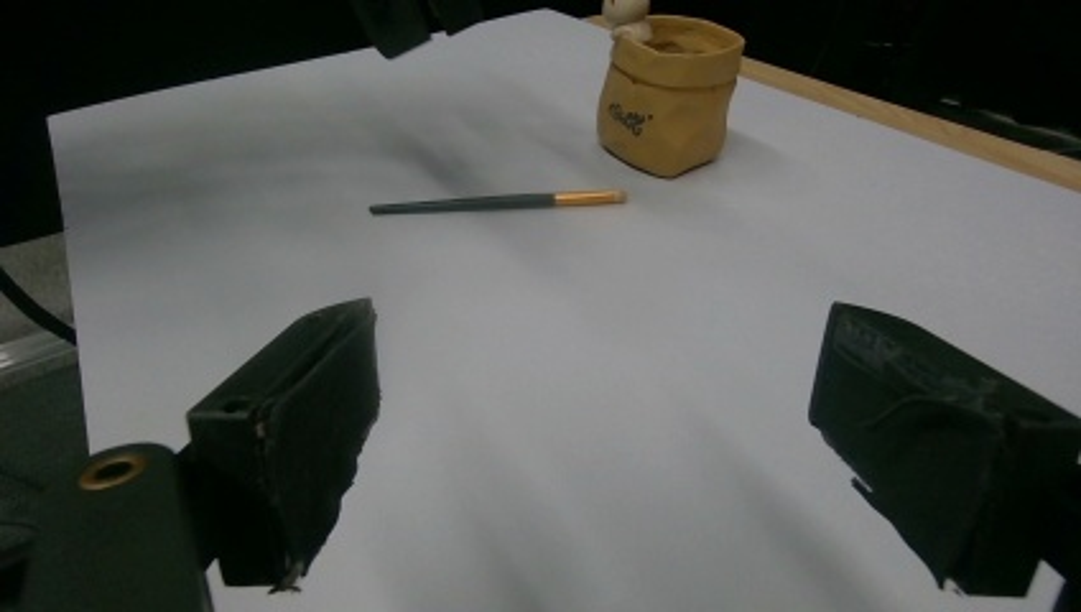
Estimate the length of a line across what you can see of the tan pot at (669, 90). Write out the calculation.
Physical size ≈ 7.6 cm
Opposite edges: (605, 83), (727, 108)
Apparent size = √((727 - 605)² + (108 - 83)²) = 125 px
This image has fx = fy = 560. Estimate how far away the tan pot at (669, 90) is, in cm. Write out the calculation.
Depth = focal length × physical size / apparent size = 560 × 7.6 / 125 = 34.0 cm
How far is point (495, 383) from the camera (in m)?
0.234
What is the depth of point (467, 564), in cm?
17.8
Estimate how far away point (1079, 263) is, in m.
0.279
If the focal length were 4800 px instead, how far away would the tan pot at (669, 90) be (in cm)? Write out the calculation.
Depth = focal length × physical size / apparent size = 4800 × 7.6 / 125 = 291.8 cm
